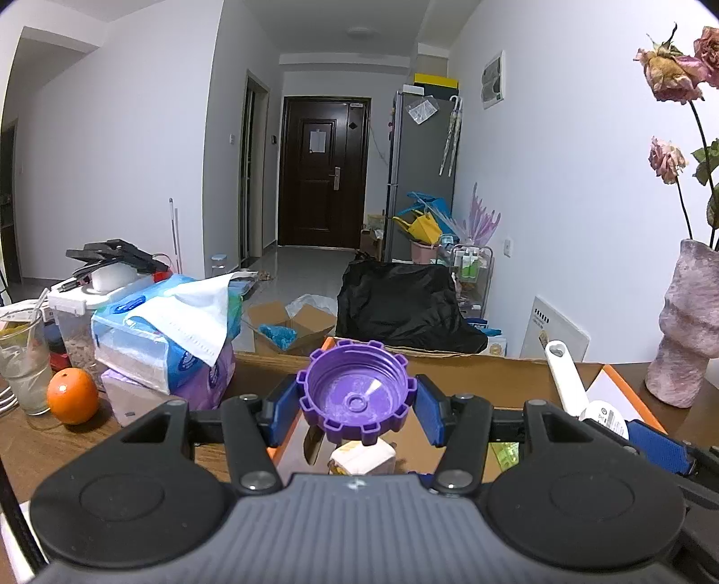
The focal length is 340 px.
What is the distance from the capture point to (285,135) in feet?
13.344

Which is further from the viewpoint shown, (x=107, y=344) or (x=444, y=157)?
(x=444, y=157)

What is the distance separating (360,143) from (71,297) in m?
4.406

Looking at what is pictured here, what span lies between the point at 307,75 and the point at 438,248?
3359mm

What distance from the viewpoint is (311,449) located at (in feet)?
0.785

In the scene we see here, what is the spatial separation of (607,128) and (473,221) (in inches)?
55.27

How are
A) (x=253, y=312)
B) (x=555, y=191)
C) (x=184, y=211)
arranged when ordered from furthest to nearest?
(x=184, y=211) → (x=253, y=312) → (x=555, y=191)

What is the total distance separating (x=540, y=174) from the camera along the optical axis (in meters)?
1.277

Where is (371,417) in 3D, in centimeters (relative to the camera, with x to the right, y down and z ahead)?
(0.6, 5.2, 14.3)

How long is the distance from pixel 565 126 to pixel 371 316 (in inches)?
44.96

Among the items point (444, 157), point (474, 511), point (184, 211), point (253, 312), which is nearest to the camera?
point (474, 511)

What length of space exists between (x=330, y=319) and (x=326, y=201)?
3.027 m

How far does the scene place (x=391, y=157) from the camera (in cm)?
263.9

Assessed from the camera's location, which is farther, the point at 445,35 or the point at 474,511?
the point at 445,35

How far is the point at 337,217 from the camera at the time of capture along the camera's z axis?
4.472 m

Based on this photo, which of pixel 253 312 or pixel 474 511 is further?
pixel 253 312

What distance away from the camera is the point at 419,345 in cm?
133.6

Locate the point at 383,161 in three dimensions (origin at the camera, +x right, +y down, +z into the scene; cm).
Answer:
(33.7, -184.3, 421.9)

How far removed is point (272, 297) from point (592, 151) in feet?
7.956

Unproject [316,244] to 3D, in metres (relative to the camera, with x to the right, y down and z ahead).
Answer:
(-0.575, -0.769, 4.595)

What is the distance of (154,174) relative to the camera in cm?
215.6

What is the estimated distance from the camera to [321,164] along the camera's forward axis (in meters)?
4.224

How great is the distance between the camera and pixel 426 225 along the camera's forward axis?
7.948ft
